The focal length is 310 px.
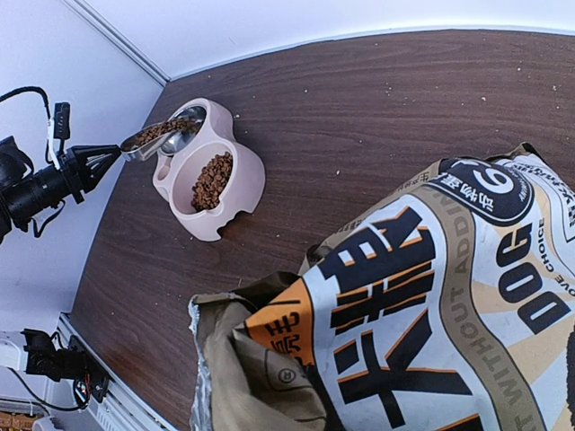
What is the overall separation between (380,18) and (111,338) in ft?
2.537

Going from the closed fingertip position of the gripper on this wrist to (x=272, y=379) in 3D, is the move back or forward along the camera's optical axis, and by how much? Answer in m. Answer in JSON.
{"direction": "back", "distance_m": 0.019}

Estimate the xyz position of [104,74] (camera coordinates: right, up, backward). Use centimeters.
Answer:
(-50.6, 37.5, -65.9)

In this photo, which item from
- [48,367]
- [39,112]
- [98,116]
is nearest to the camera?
[48,367]

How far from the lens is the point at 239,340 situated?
8.4 centimetres

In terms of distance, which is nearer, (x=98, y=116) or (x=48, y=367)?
(x=48, y=367)

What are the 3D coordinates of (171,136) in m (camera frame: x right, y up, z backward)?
(-0.207, 0.132, -0.486)

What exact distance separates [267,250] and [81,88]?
668 millimetres

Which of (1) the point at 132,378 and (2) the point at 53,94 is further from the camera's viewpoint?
(2) the point at 53,94

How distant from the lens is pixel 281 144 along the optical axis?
457 millimetres

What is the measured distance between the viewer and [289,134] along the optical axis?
45.7 cm

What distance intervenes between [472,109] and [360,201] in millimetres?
194

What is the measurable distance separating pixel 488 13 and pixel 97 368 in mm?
948

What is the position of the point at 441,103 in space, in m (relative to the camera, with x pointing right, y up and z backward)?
(0.200, 0.146, -0.355)

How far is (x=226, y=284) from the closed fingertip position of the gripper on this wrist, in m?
0.326

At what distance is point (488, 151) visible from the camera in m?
0.303

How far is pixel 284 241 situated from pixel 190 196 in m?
0.192

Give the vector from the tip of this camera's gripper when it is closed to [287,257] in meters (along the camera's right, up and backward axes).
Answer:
(-0.007, 0.000, -0.285)

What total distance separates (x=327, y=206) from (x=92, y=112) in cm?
67.8

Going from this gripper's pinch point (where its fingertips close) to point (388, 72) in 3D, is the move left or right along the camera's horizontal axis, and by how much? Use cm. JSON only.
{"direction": "right", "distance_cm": 14.7}

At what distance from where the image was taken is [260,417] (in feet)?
0.199

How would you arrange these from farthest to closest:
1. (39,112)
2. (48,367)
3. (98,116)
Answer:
(98,116), (39,112), (48,367)

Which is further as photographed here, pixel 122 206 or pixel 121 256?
pixel 122 206

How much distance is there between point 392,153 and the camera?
1.192 ft

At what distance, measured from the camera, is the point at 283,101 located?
0.496 metres

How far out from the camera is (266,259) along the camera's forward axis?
1.275ft

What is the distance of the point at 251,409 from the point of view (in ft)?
0.201
